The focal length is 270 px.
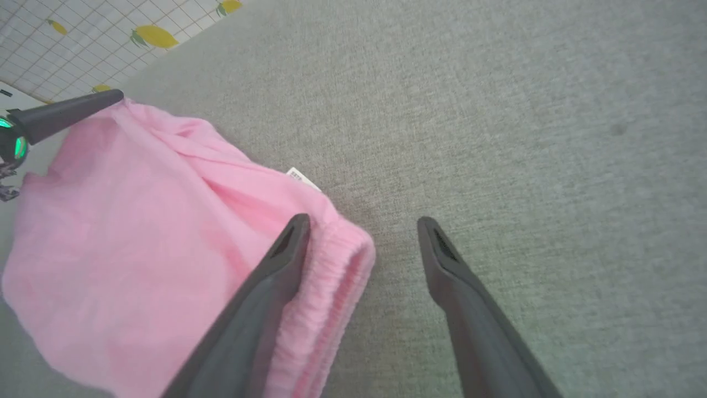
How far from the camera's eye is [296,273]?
0.09 metres

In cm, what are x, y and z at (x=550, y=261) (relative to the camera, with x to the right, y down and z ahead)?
(7.1, 2.3, 9.8)

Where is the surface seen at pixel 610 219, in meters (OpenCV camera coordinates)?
(0.092, 0.008, 0.096)

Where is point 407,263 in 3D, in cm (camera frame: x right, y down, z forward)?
(2.3, 2.8, 11.6)

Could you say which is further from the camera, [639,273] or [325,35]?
[325,35]

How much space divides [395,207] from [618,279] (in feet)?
0.27

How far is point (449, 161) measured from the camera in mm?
123

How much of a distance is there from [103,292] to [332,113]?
0.623 feet

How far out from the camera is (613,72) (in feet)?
0.36

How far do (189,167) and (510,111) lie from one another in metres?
0.18

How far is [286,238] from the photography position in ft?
0.31

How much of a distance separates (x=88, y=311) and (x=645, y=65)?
13.01 inches

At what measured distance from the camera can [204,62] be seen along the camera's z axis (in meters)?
0.25

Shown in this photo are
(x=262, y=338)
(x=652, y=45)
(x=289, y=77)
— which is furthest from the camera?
(x=289, y=77)

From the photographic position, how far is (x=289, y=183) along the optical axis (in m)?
0.14

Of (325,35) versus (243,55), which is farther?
(243,55)

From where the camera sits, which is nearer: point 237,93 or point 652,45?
point 652,45

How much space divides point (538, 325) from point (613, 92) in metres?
0.10

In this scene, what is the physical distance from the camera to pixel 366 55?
164 millimetres

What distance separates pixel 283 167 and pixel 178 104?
0.15m

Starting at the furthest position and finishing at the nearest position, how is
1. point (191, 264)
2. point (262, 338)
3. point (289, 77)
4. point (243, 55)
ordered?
point (243, 55) → point (289, 77) → point (191, 264) → point (262, 338)

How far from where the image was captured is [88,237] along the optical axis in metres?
0.20

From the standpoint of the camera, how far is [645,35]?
0.11 m
